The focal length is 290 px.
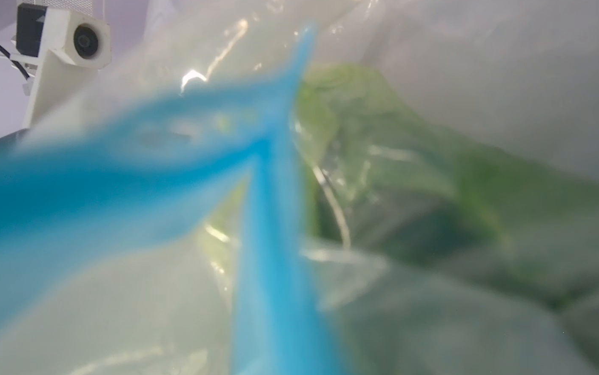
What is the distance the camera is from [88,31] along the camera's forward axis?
18.7 centimetres

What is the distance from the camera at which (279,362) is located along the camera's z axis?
0.09 metres

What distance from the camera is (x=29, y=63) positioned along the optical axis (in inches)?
7.08

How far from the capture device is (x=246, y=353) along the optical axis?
0.13 metres

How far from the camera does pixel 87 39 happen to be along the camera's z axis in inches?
7.41

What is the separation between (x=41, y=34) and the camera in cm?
17.4

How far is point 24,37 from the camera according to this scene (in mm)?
174

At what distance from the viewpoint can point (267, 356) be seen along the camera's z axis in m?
0.07
